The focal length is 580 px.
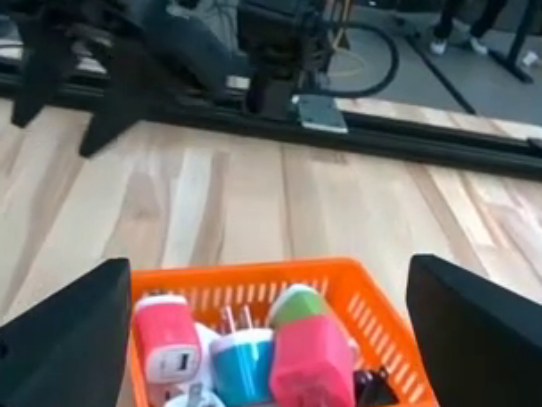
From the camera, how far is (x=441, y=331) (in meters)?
0.096

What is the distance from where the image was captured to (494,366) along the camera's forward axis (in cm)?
8.1

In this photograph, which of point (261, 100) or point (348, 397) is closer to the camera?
point (348, 397)

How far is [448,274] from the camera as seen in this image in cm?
9.7

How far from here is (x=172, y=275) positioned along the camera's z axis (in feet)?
1.047

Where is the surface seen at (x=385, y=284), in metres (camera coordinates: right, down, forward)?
(0.087, 0.062, 0.454)

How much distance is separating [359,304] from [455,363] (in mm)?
270

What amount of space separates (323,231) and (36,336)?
0.435 m

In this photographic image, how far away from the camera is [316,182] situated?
573 millimetres

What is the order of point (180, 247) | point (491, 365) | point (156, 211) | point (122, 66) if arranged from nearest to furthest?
point (491, 365)
point (122, 66)
point (180, 247)
point (156, 211)

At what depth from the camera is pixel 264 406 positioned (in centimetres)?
28.6

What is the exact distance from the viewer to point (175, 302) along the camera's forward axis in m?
0.302

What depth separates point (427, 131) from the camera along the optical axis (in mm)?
700

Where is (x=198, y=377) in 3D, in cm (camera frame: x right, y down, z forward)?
(-3.7, 8.9, 29.7)

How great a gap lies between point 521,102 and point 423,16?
93.1cm

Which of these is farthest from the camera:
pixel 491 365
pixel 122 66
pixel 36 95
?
pixel 36 95

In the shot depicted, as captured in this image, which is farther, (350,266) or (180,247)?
(180,247)

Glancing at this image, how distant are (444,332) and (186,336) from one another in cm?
20.5

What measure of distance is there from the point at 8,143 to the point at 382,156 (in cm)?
39.0

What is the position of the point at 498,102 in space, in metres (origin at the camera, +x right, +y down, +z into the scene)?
(1.267, -0.567, 3.340)

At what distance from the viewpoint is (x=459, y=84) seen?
350.3cm

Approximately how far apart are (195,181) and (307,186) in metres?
0.110

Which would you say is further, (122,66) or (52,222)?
(52,222)
